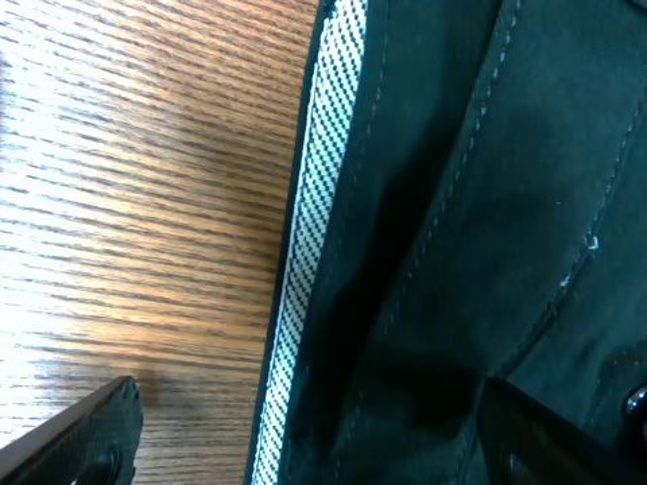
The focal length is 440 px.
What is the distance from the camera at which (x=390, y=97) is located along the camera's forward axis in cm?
9.9

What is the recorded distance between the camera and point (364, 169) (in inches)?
4.01

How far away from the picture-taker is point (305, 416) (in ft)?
0.38

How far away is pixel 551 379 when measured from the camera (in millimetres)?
135

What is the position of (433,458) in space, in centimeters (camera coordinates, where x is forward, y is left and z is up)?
(12.9, -3.2, -6.4)

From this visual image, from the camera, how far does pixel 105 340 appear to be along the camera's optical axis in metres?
0.10

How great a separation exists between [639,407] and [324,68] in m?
0.16

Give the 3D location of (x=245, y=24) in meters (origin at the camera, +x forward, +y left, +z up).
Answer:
(0.091, 0.016, 0.046)

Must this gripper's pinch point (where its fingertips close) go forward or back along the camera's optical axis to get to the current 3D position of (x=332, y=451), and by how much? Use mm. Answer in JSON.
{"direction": "forward", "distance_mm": 24}

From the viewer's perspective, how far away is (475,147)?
0.11 meters

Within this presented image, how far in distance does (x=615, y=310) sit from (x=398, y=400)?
0.243ft

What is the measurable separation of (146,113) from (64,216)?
0.089 feet

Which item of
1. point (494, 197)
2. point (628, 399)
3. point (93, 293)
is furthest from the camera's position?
point (628, 399)

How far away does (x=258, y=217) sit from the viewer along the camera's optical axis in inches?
4.01

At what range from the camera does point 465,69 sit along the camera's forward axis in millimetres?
104

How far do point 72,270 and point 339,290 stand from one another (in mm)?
60

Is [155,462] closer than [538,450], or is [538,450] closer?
[538,450]

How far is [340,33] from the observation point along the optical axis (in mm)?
93

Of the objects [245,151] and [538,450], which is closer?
[538,450]

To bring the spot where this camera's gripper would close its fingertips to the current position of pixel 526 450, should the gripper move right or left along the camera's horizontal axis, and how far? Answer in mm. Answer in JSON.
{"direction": "right", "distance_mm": 38}

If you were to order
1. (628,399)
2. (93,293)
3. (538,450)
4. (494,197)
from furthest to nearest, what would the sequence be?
(628,399) > (494,197) > (93,293) > (538,450)

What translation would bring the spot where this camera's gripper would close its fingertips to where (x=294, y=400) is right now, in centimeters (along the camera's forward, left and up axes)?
(1.6, 0.4, -0.6)

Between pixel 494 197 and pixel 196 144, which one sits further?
pixel 494 197

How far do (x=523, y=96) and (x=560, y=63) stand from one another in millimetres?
13

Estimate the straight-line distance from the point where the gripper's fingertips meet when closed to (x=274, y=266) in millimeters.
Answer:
32

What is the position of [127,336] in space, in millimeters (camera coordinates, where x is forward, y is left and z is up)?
(98, 45, -21)

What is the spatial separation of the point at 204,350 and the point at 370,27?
0.272ft
